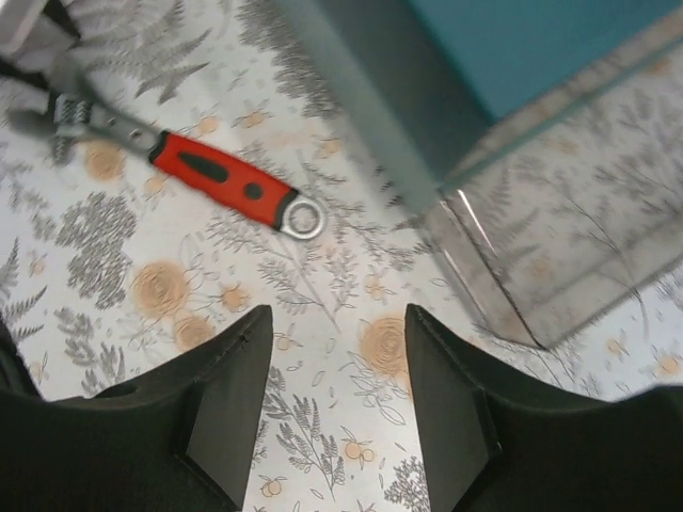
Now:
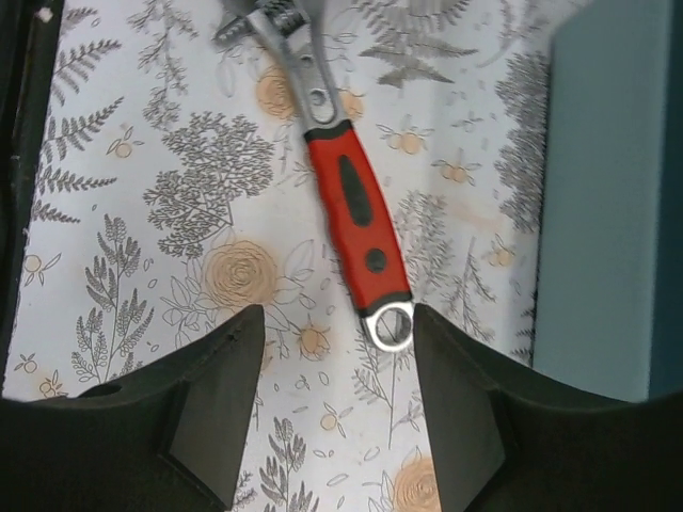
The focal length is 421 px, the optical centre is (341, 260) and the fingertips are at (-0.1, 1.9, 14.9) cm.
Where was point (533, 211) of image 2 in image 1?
[330, 99]
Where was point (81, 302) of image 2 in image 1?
[76, 373]
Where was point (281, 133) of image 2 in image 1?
[122, 184]
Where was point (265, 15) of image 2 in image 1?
[67, 124]
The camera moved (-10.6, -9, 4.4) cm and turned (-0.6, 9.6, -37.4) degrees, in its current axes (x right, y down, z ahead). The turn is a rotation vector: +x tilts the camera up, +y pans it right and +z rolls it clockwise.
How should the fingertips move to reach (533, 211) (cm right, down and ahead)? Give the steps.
In image 1: (330, 99)
Lens distortion: small
Corrected for the turn = (330, 99) rotated by (0.6, -9.6, 37.4) degrees = (366, 99)
Shift in x = 366 - 533 = -167 px
Pixels from centre = 366 - 341 = 25 px
Depth = (focal length · move right - pixels from centre · move ahead) / shift = (421 · (-10.6) - 25 · 4.4) / (-167) = (-4462.6 - 110) / (-167) = -4572.6 / (-167) = 27.4 cm
Right of the camera = (x - centre x) · depth / focal length = (533 - 341) · 27.4 / 421 = 12.5 cm
Down from the camera = (y - centre y) · depth / focal length = (211 - 260) · 27.4 / 421 = -3.2 cm
Offset = (right, down, depth) - fingertips = (12.5, -3.2, 27.4) - (-0.1, 1.9, 14.9) = (12.6, -5.1, 12.5) cm
Between the fingers? no
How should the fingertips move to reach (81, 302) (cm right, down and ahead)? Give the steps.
In image 1: (76, 373)
Lens distortion: small
Corrected for the turn = (76, 373) rotated by (0.6, -9.6, 37.4) degrees = (-47, 150)
Shift in y = 150 - 302 = -152 px
Pixels from centre = 150 - 260 = -110 px
Depth = (focal length · move down - pixels from centre · move ahead) / shift = (421 · (-9) - (-110) · 4.4) / (-152) = (-3789 - (-484)) / (-152) = -3305 / (-152) = 21.7 cm
Right of the camera ≈ -13.6 cm
Down from the camera ≈ 2.2 cm
Offset = (right, down, depth) - fingertips = (-13.6, 2.2, 21.7) - (-0.1, 1.9, 14.9) = (-13.5, 0.3, 6.8) cm
Between the fingers? no
